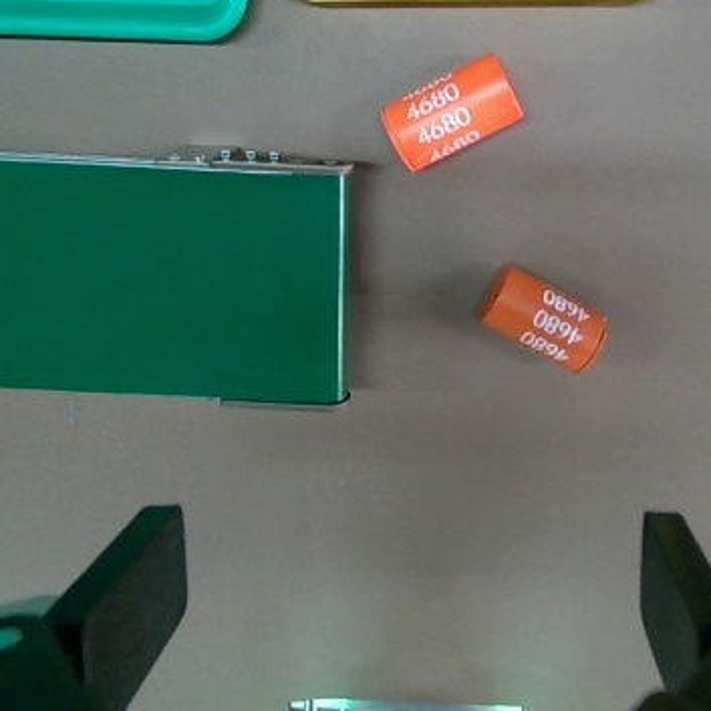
To reach the orange cylinder seen at column 470, row 103, the hand has to go right.
In the wrist view, the vertical jog that puts the tool tip in line with the orange cylinder seen at column 470, row 103 is 4 inches up.
